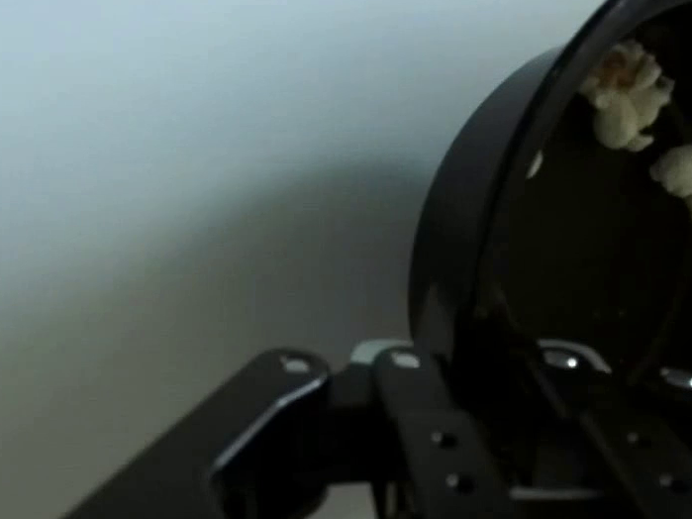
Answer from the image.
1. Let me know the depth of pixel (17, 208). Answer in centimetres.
The camera is 16.8 cm from pixel (17, 208).
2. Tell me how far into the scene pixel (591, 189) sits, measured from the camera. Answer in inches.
8.0 in or so.
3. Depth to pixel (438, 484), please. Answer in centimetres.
I'd say 8.9 cm.
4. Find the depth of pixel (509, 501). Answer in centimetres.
I'd estimate 8.6 cm.
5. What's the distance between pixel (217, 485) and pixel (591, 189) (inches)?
They're about 5.8 in apart.
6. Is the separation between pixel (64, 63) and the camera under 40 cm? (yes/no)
yes
